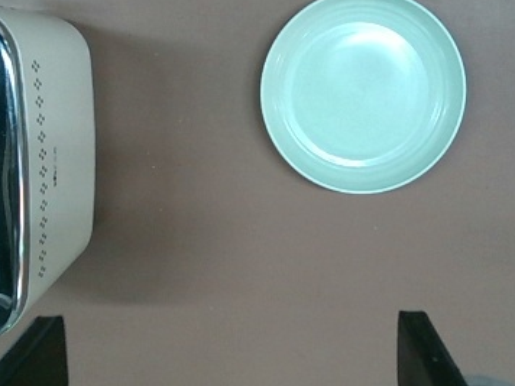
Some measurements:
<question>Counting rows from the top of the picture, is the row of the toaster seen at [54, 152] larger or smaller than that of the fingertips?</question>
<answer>The row number is smaller for the toaster seen at [54, 152].</answer>
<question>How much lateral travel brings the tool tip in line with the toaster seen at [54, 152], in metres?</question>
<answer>From here, 0.161 m left.</answer>
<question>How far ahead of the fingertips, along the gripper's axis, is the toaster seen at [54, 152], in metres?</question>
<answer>Roughly 0.278 m ahead of the tips.</answer>
